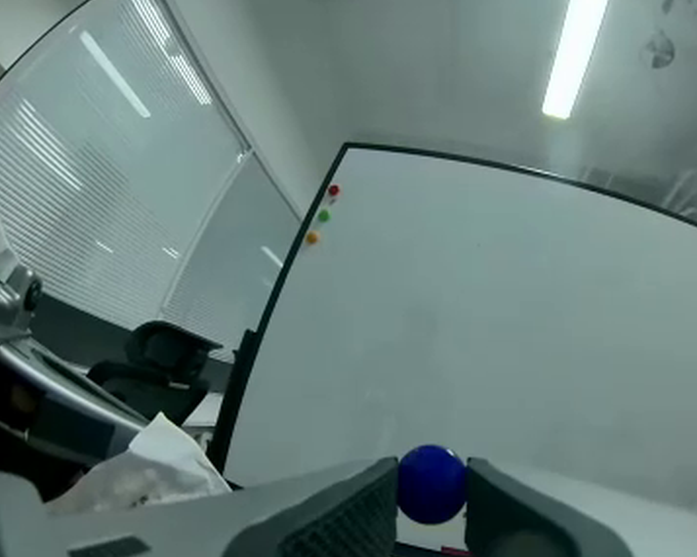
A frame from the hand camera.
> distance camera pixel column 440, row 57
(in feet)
6.6 ft
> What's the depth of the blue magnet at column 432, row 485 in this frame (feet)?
0.3 ft
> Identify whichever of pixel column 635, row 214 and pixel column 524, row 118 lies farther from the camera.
pixel column 524, row 118
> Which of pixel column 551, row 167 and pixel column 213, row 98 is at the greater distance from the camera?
pixel column 551, row 167
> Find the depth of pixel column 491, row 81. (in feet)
6.5 ft
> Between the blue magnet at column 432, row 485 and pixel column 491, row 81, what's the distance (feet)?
9.0 ft
